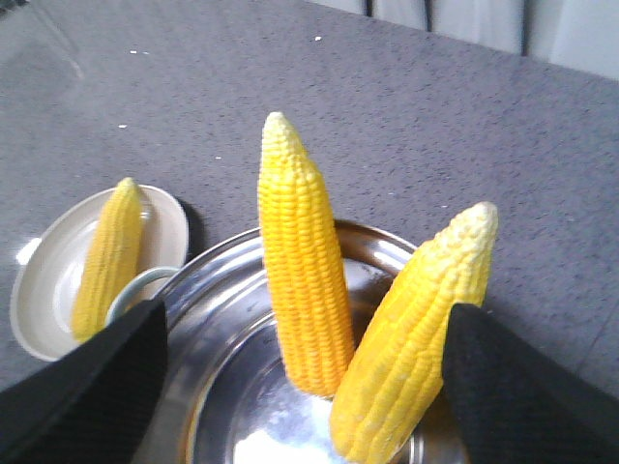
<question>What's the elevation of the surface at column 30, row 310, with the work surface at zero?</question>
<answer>roughly 0.016 metres</answer>
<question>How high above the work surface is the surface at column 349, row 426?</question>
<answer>roughly 0.105 metres</answer>
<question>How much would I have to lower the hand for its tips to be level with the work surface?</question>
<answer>roughly 0.271 metres</answer>
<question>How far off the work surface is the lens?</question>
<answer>roughly 0.383 metres</answer>
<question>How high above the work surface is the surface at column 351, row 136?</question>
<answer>roughly 0.000 metres</answer>
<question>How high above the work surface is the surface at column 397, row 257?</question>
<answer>roughly 0.129 metres</answer>
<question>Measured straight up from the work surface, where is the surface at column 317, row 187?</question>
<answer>roughly 0.185 metres</answer>
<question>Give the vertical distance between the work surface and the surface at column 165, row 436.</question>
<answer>roughly 0.088 metres</answer>
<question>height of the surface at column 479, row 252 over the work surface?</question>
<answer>roughly 0.190 metres</answer>
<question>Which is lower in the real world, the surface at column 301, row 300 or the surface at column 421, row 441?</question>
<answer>the surface at column 421, row 441</answer>
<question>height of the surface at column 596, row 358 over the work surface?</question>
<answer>roughly 0.000 metres</answer>
